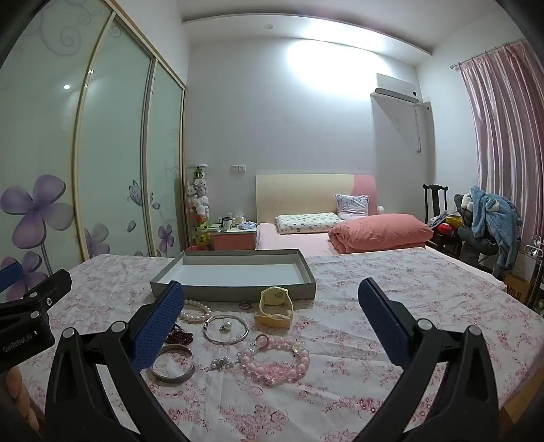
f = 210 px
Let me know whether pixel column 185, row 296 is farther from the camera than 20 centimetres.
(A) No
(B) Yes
B
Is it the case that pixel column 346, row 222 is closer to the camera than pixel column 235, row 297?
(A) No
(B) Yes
A
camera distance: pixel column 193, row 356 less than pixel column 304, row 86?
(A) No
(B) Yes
B
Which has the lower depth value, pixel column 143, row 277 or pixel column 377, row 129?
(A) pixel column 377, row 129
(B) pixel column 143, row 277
B
